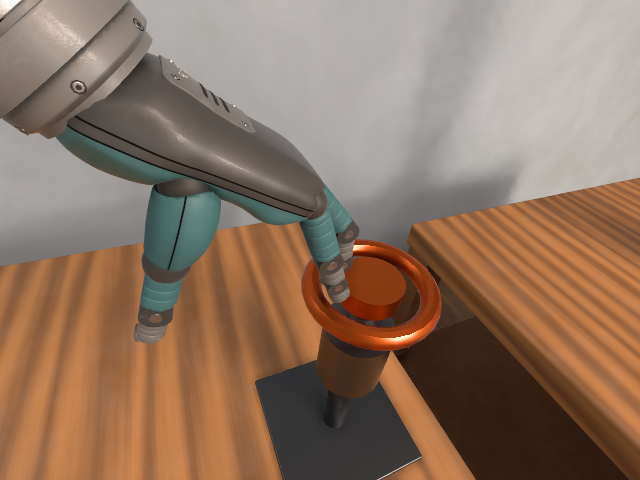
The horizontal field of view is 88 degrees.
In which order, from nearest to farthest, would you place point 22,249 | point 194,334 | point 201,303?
point 194,334 < point 201,303 < point 22,249

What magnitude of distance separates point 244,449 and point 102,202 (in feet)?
2.657

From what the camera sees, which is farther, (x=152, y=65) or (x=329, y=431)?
(x=329, y=431)

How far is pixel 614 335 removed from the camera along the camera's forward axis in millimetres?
571

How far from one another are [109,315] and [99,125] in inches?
19.37

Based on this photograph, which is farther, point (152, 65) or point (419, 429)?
point (419, 429)

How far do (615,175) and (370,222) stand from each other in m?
1.774

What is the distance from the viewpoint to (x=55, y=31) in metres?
0.089

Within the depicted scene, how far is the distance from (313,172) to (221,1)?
80.0cm

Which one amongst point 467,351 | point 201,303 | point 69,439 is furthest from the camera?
point 467,351

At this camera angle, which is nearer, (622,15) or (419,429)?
(419,429)

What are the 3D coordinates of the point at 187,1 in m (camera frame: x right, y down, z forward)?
(-0.288, -0.518, 0.718)

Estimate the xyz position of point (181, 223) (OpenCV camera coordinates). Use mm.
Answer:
(-55, -7, 131)

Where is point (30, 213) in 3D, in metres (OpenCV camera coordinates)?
(-0.747, -0.068, 0.852)

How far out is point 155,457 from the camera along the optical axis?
368 mm

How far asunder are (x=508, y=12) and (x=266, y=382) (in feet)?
4.215

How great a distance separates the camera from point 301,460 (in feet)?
1.229

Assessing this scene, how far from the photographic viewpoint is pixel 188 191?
0.129 m

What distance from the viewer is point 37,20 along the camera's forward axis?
86 millimetres

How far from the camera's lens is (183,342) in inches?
18.91

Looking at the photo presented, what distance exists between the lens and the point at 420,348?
105.1 centimetres

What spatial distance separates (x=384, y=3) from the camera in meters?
0.882

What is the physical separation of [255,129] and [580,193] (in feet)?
3.814
